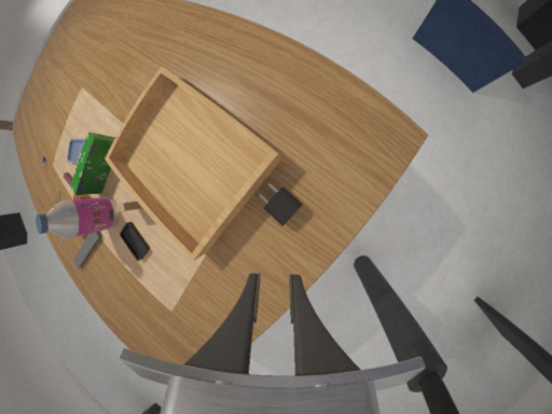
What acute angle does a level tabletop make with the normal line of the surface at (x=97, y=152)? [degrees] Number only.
0
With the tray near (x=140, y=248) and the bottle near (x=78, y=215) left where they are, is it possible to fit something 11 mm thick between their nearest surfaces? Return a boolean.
true
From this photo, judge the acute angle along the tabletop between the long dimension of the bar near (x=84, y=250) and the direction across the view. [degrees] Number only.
36
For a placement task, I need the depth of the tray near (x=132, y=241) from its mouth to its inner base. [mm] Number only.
9
